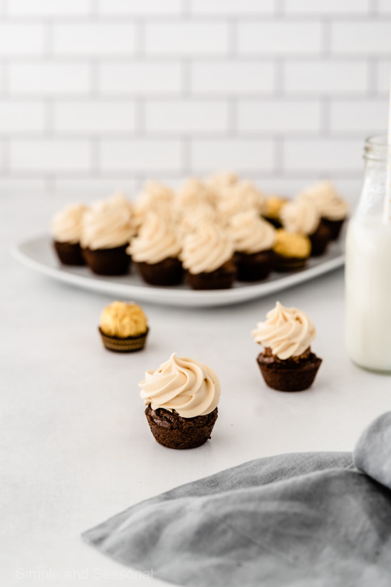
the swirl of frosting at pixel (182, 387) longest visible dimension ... 4.8cm
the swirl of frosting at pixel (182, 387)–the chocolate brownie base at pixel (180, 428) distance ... 2.4cm
